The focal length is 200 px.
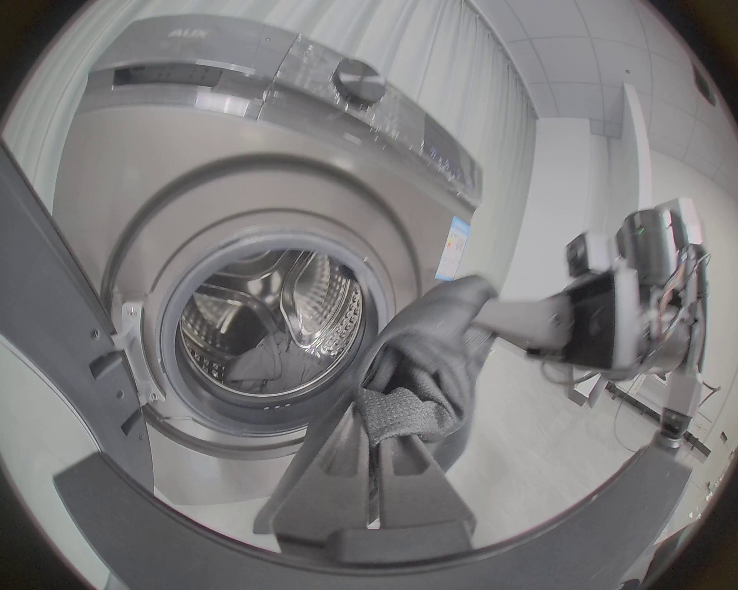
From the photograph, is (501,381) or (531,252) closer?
(501,381)

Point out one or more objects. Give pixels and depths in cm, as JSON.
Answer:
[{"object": "garment", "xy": [416, 384], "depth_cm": 8.6}]

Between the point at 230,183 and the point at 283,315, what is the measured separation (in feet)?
1.379

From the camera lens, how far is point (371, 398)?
0.076 m

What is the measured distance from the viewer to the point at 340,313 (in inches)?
23.69

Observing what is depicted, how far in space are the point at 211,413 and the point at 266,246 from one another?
249mm

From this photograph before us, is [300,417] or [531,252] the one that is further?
[531,252]

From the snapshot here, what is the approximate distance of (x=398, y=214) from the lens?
25.4 centimetres

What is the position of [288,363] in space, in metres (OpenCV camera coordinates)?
(-0.197, 0.172, 0.457)

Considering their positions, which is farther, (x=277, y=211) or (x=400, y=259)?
(x=400, y=259)

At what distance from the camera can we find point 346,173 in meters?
0.197

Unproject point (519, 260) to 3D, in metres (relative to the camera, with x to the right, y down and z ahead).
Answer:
(1.718, -0.385, 1.940)

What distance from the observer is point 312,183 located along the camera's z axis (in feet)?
0.625

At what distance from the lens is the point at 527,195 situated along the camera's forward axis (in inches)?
72.31

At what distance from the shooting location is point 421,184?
25.3 cm

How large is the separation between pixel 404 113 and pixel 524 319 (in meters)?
0.268

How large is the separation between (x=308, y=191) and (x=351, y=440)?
0.709 feet

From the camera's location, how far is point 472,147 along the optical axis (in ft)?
3.334
